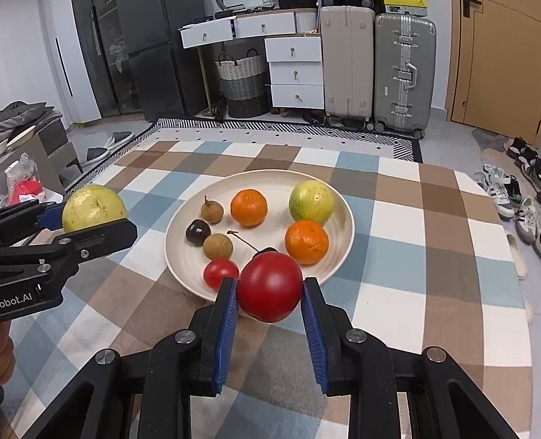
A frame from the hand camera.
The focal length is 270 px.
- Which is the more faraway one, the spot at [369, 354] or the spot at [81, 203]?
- the spot at [81, 203]
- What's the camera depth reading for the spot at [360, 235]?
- approx. 32cm
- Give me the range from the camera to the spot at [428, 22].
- approx. 109cm
